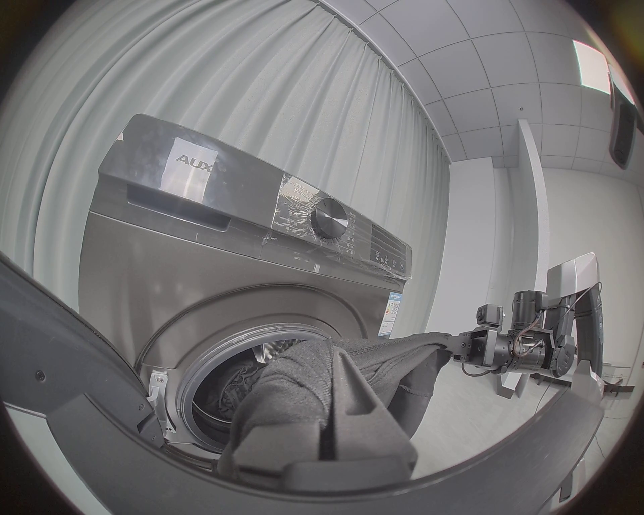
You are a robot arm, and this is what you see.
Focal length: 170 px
Query: Given the spot at <300, 246> and the spot at <358, 120>, return the one closer to the camera.
Result: The spot at <300, 246>.
Query: Which one's further back, the spot at <448, 279> or the spot at <370, 297>?
Result: The spot at <448, 279>.
Query: Quick one: depth of the spot at <331, 139>, in cm?
Result: About 89.4cm from the camera.
Query: So how far is the spot at <370, 297> from the spot at <448, 279>, in cm?
Result: Best guess: 230.1cm.
Query: Tell me which of the spot at <314, 234> and the spot at <431, 245> sits nearer to the lens.
Result: Should be the spot at <314, 234>.
